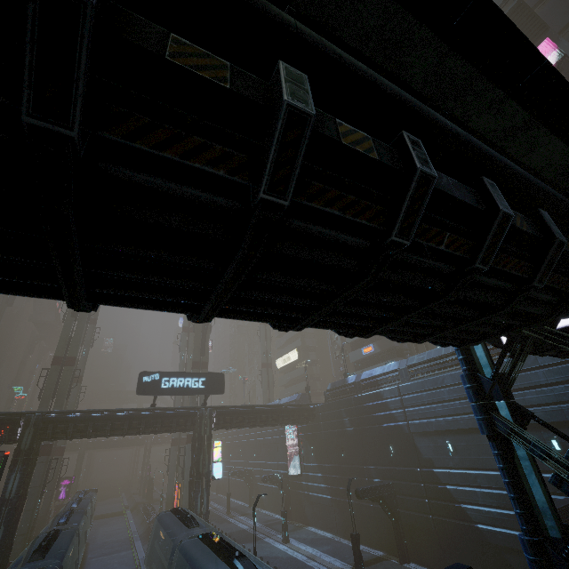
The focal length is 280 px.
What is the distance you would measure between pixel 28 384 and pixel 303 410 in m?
86.0

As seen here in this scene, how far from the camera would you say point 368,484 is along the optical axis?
25.4 meters

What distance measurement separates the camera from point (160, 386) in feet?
83.1

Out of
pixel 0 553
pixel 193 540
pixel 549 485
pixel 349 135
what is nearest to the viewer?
pixel 349 135

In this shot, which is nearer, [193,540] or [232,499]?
[193,540]

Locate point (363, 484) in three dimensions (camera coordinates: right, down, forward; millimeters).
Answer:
(7143, 18120, 25828)

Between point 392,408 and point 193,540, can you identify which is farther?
point 392,408

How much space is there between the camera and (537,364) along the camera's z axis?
53.2ft

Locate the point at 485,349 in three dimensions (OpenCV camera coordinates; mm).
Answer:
(5206, 1689, 7355)

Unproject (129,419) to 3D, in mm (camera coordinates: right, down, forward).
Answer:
(-13735, 11925, 25188)

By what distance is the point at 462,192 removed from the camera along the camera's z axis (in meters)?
3.11

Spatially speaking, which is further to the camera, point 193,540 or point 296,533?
point 296,533

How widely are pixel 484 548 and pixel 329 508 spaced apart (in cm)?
1611

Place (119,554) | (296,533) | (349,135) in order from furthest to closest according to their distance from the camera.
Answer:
(119,554) → (296,533) → (349,135)

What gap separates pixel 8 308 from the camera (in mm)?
76688

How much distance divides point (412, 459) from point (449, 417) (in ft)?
16.6

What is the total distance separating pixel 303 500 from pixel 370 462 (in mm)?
13261

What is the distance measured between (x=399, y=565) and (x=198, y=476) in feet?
56.4

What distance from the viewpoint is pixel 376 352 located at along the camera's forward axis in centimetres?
3950

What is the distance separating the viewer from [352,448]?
91.7ft

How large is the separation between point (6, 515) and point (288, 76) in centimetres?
3156

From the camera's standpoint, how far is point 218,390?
2745cm

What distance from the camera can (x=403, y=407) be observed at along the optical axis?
77.3ft
